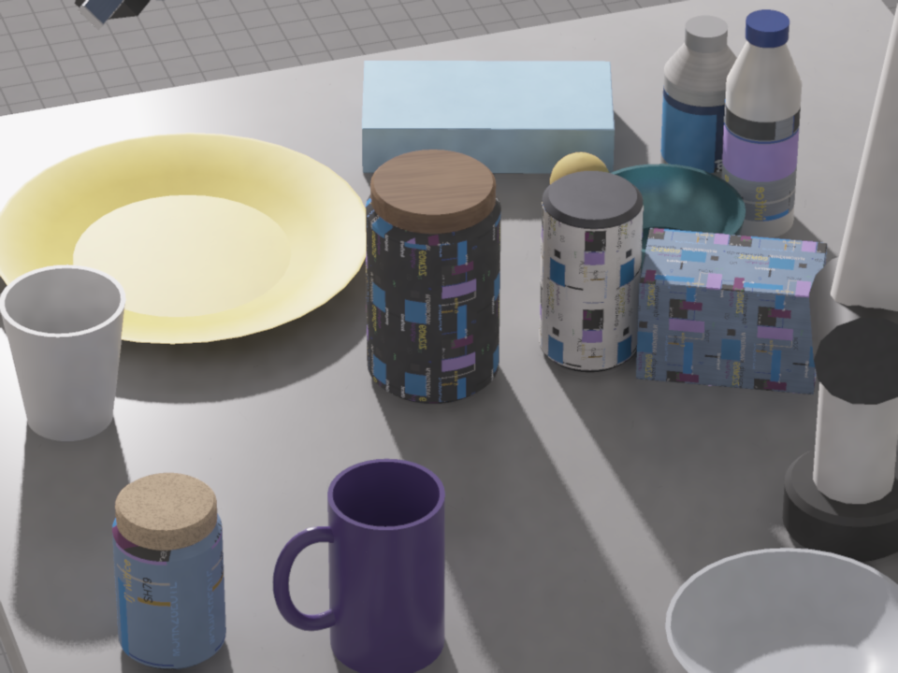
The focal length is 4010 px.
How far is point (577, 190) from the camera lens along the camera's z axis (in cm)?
262.4

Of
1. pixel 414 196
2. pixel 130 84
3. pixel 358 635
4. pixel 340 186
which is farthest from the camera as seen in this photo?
pixel 130 84

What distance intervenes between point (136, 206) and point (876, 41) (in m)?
0.590

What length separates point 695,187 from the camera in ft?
9.186

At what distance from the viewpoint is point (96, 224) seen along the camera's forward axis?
2802 mm

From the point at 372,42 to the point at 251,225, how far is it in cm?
157.2

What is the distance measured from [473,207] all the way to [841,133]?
17.65 inches

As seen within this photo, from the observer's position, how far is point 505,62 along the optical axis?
2.917 metres

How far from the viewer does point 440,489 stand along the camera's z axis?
2.377m

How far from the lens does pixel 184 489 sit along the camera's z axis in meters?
2.384

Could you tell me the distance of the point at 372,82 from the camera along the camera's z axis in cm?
289.3

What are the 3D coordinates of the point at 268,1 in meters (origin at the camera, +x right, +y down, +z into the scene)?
(-0.199, -0.370, 4.425)

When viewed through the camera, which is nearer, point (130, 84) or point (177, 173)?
point (177, 173)

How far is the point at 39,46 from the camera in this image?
14.256ft

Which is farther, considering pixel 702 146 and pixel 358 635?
pixel 702 146

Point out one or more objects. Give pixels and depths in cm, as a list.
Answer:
- bottle [763, 125]: 274.3 cm
- mug [378, 567]: 236.2 cm

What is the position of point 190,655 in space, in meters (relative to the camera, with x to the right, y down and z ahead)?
(-0.155, 0.191, 2.404)

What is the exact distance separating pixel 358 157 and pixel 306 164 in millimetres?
58
